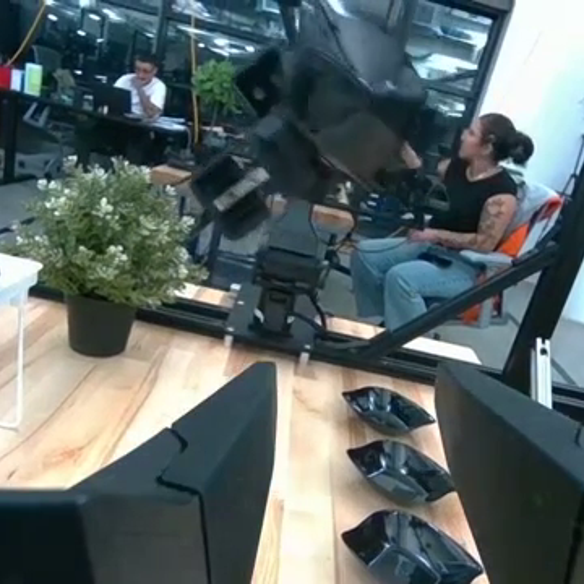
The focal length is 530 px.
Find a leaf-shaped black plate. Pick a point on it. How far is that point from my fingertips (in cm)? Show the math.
Where the fingertips would meet: pixel (360, 389), depth ≈ 11.0 cm
Leaf-shaped black plate: pixel (396, 468), depth ≈ 51.3 cm
Ahead = object depth - fingertip depth = 51.3 - 11.0 = 40.3 cm
Right of the fingertips ≈ 7.3 cm
Down from the fingertips ≈ 14.7 cm
Total distance = √(ahead² + right² + down²) = √(40.3² + 7.3² + 14.7²) = 43.5 cm
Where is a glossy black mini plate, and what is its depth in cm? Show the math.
Location: (385, 407)
Opposite edges: (345, 391), (418, 427)
Size in pixels = √((418 - 345)² + (427 - 391)²) = 81 px
True size ≈ 9.3 cm
Depth = focal length × true size / size in pixels = 530 × 9.3 / 81 = 60.9 cm
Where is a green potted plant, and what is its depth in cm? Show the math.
Location: (104, 236)
Opposite edges: (49, 285), (175, 205)
Size in pixels = √((175 - 49)² + (285 - 205)²) = 149 px
True size ≈ 15.6 cm
Depth = focal length × true size / size in pixels = 530 × 15.6 / 149 = 55.5 cm
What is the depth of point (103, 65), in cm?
361.5
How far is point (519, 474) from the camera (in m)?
0.07
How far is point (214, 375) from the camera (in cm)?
63.9
